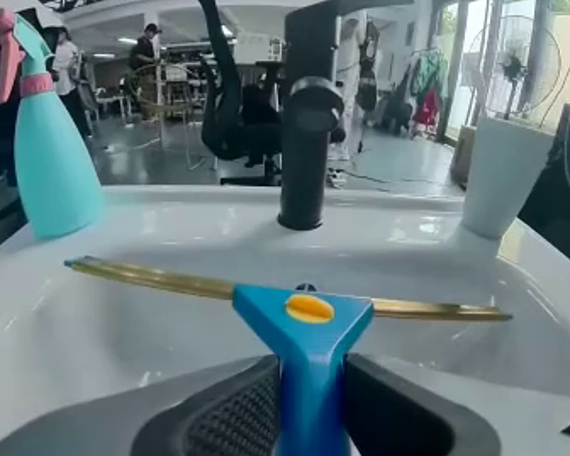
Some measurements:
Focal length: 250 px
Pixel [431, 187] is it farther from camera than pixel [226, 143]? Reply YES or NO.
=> YES.
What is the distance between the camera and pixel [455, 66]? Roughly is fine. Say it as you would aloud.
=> Three hundred eighteen centimetres.
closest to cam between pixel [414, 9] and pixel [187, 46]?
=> Pixel [414, 9].
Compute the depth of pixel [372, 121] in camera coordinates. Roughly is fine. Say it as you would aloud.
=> Four hundred eighty-six centimetres.
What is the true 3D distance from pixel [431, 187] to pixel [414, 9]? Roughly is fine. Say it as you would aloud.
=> Four hundred thirty-six centimetres.
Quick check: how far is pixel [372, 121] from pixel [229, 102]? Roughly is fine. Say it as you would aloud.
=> Four hundred seventy-nine centimetres.
